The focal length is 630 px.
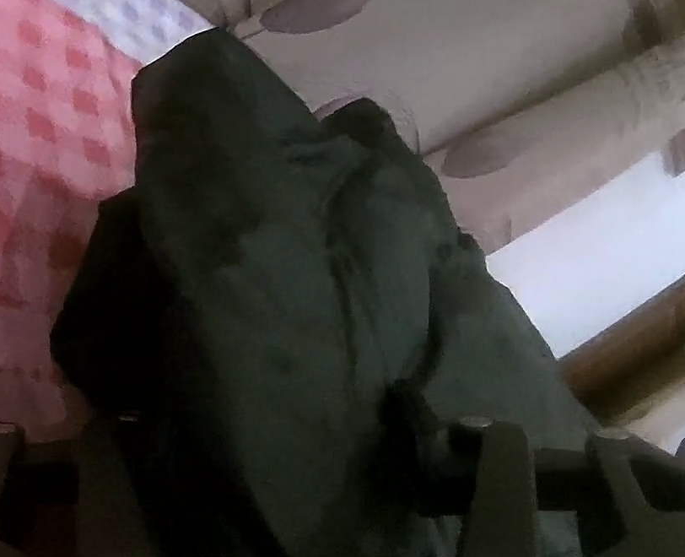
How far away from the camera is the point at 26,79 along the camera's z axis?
0.625 ft

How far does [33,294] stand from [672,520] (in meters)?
0.144

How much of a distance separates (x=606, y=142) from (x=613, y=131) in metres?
0.021

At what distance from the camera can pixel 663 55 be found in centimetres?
51.2

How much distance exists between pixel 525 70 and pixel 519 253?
350mm

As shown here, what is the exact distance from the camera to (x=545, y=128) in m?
0.565

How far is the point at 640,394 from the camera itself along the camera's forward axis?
1565mm

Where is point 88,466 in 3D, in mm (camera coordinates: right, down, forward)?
(-36, 27, 83)

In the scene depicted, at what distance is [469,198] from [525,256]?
0.255 meters

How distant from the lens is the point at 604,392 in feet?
5.325

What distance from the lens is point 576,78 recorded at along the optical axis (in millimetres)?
544

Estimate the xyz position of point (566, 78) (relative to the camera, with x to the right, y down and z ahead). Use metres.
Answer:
(0.208, -0.182, 0.538)

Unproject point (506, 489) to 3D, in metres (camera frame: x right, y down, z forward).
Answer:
(0.023, 0.029, 0.082)

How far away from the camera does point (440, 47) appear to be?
0.451 meters

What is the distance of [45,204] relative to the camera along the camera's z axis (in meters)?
0.167

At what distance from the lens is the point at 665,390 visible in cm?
152.4
